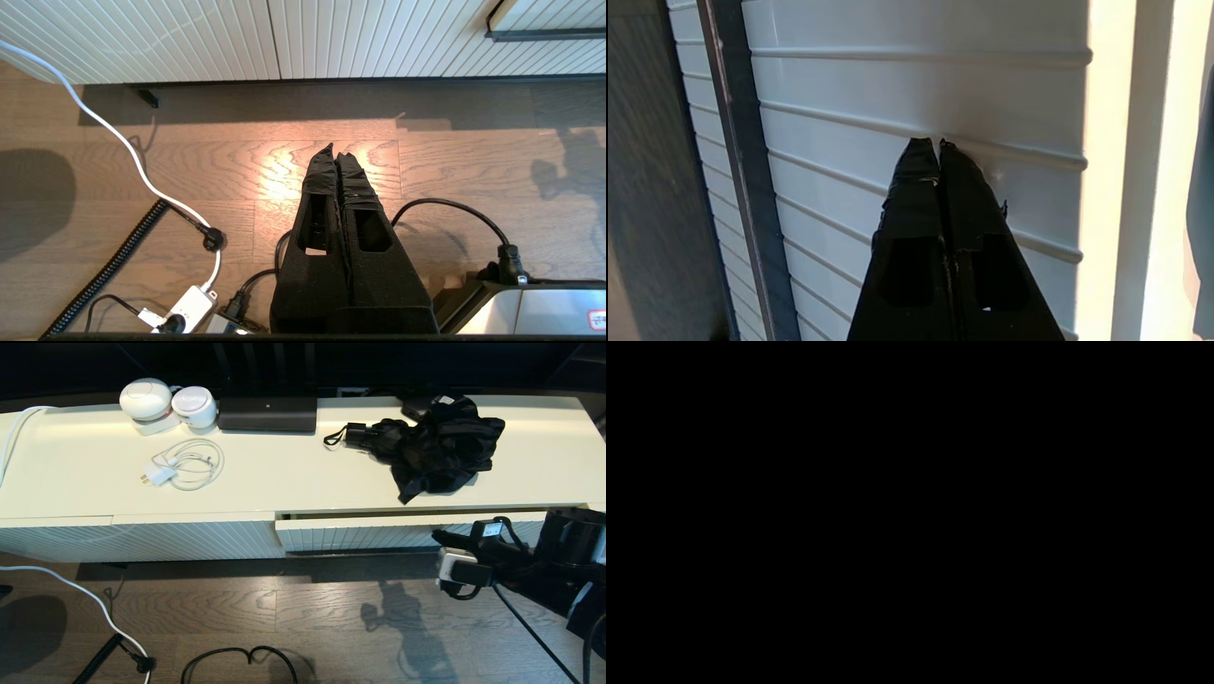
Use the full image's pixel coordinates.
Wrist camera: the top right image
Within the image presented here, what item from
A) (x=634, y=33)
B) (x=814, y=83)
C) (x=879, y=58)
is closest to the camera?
(x=879, y=58)

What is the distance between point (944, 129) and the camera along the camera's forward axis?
0.147m

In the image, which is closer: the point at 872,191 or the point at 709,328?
the point at 872,191

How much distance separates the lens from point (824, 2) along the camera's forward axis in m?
0.185

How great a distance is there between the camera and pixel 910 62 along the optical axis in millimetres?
154

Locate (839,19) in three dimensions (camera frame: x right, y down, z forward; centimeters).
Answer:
(-2.7, -5.6, 17.9)

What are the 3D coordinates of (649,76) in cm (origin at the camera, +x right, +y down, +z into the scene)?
(-23.1, -8.3, 41.8)

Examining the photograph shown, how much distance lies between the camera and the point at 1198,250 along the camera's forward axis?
158 mm

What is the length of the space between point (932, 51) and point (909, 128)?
0.091 feet

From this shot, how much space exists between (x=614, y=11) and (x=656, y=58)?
48 millimetres

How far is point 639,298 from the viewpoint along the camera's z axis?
0.444 metres

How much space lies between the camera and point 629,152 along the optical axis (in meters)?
0.418

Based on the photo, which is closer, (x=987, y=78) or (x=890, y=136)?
(x=987, y=78)

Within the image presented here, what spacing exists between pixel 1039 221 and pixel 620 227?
42.0 centimetres

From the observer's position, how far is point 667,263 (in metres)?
0.457

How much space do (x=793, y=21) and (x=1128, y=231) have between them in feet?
0.507

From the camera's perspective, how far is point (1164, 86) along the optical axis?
0.120 meters

